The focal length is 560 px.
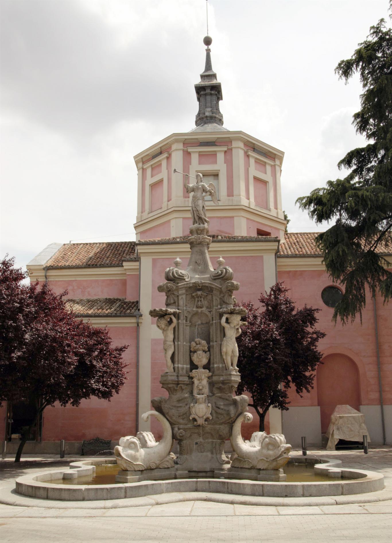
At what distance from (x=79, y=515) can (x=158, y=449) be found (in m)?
2.88

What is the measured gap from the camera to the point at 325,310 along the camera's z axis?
25234 mm

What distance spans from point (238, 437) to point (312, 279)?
15.3 m

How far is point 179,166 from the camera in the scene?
27969 mm

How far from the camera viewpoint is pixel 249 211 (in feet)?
91.1

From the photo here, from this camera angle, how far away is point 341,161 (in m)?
23.1

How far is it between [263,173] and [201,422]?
19.9m

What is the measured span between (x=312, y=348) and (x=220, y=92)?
68.5 ft

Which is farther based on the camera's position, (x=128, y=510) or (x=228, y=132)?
(x=228, y=132)

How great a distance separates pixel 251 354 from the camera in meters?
19.4

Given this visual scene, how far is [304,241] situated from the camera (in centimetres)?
2809

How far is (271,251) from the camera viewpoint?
81.2 feet

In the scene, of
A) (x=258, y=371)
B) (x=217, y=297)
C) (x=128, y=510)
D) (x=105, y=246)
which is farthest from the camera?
(x=105, y=246)

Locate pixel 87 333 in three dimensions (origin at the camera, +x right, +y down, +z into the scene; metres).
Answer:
(-3.70, 2.12, 19.19)

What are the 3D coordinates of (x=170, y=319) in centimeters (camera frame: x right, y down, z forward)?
(-56, 105, 1232)

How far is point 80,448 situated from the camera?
22125mm

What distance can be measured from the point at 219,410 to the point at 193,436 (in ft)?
2.48

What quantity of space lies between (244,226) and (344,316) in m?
7.60

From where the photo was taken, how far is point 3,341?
1573cm

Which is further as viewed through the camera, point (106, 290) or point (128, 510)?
point (106, 290)

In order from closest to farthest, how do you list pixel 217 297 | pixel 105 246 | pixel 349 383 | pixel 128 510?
pixel 128 510 → pixel 217 297 → pixel 349 383 → pixel 105 246

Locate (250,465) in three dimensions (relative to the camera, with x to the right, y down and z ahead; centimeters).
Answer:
(106, 373, 1084)

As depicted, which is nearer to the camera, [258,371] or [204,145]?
[258,371]
